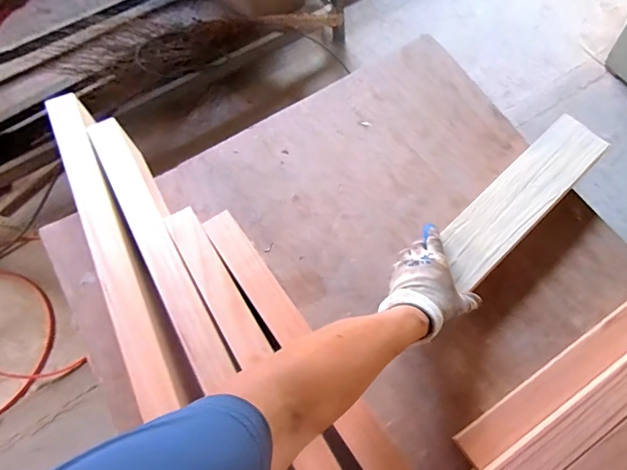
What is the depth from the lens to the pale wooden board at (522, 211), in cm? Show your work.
Edges: (589, 129), (450, 272)
Real span across the view ≈ 32.4 cm
Apparent span = √((589 − 450)² + (272 − 129)²) = 199 px
Focal length ≈ 410 px
Depth = focal length × real span / apparent span = 410 × 32.4 / 199 = 66.8 cm
